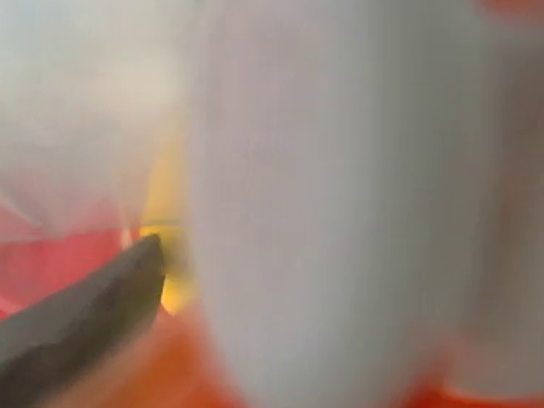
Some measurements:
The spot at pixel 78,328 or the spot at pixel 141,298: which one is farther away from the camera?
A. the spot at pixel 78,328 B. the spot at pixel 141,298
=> B
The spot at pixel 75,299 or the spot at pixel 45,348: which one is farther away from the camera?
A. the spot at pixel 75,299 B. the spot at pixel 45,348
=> A
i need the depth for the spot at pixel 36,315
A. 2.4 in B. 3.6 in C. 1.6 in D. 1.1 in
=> B
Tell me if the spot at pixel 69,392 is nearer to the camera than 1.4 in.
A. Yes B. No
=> B
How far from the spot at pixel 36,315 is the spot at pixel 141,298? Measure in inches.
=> 1.1 in
